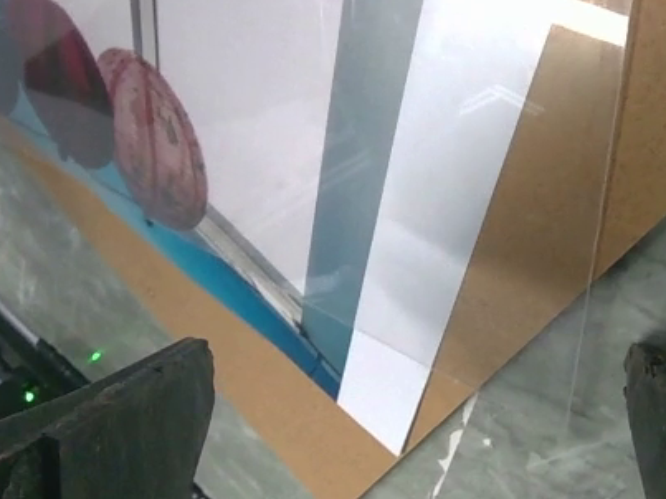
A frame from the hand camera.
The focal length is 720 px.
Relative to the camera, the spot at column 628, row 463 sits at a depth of sixteen centimetres.
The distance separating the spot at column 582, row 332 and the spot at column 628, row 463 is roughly four centimetres.
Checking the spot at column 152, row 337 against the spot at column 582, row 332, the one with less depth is the spot at column 582, row 332.
